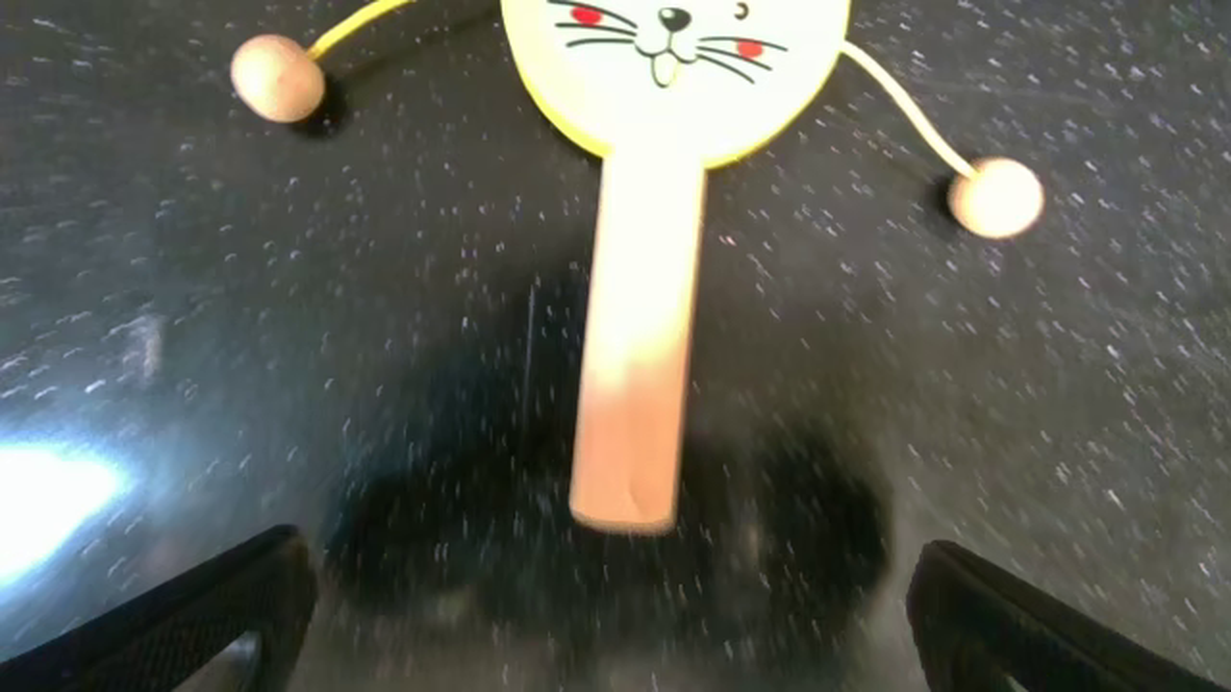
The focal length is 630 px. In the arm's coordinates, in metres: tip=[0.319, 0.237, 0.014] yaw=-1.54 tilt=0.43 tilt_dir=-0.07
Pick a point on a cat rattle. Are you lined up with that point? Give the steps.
Cat rattle: at (674, 79)
Spot straight below the gripper: (612, 533)
Offset right in the picture ≈ 0.007 m
Offset up in the picture ≈ 0.071 m
Picture right, in the arm's axes = (cos(yaw), sin(yaw)) = (cos(-1.54), sin(-1.54)) = (0.031, -1.000)
Picture up, in the arm's axes = (-sin(yaw), cos(yaw)) = (1.000, 0.031)
Move = offset right · picture right + offset up · picture up = 0.007 · (0.031, -1.000) + 0.071 · (1.000, 0.031) = (0.071, -0.005) m
Target = tip + move = (0.319, 0.237) + (0.071, -0.005) = (0.390, 0.232) m
Distance to move = √(0.071² + (-0.005)²) = 0.071 m
Lined up (within 0.02 m)? 0.071 ≥ 0.02, so no
